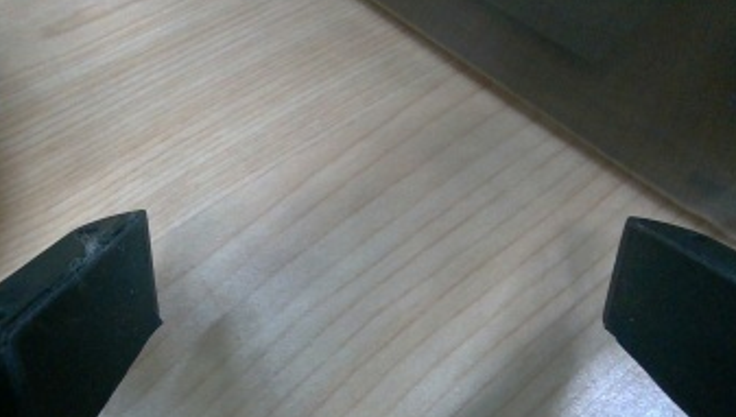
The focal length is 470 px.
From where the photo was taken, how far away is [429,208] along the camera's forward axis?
12.4cm

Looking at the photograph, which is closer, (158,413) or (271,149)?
(158,413)

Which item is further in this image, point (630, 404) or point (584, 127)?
point (584, 127)

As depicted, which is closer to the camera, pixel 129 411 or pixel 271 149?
pixel 129 411

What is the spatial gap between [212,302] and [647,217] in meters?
0.110

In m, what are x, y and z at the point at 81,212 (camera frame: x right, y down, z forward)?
(-0.077, 0.001, 0.121)

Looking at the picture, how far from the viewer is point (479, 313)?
0.112 meters

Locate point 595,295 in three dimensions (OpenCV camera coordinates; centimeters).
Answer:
(5.3, 2.1, 11.4)

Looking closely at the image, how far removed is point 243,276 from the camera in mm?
114

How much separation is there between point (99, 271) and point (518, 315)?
8.8 cm

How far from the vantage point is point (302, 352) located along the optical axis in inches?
4.18

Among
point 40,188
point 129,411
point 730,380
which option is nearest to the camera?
point 730,380

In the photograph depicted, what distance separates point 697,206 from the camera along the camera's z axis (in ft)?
0.371

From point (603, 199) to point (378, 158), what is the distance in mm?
59

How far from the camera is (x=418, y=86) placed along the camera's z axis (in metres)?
0.143

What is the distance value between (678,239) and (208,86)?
0.124m

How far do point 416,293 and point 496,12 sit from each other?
93 mm

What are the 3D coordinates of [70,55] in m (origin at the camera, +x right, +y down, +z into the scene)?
(-0.096, -0.050, 0.146)

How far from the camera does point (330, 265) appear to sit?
0.116 meters

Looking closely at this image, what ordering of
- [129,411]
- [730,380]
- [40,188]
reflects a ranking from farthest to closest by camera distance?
[40,188]
[129,411]
[730,380]

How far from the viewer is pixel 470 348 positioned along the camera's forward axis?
10.8cm

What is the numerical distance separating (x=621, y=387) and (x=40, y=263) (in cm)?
11.4

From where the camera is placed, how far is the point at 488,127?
0.446 ft
